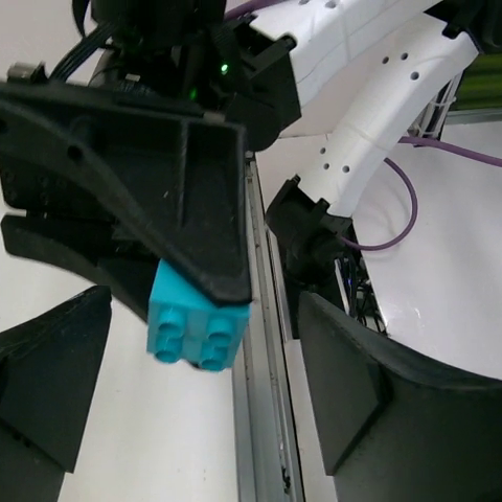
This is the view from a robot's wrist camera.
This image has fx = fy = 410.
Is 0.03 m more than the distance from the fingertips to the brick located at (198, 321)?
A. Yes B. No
A.
